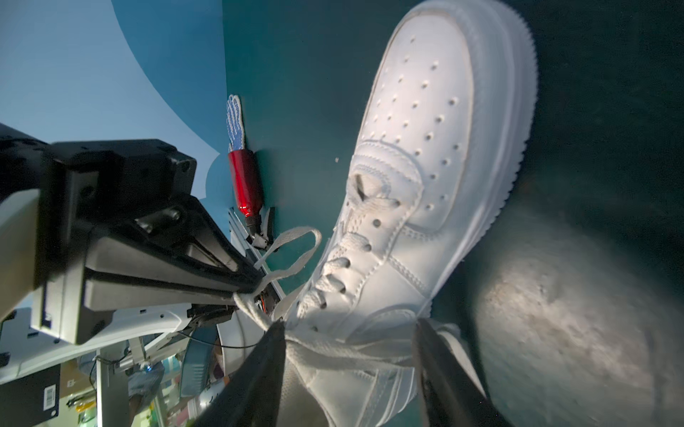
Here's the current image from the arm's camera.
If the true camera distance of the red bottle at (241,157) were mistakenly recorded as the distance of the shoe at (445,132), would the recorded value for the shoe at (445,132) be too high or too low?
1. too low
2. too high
2.
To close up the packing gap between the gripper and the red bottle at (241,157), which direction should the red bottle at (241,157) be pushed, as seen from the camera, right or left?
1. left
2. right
2.
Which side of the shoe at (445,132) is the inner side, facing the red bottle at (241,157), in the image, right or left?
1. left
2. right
1.
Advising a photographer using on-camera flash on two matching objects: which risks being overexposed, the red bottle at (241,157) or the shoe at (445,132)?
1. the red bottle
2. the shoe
2.
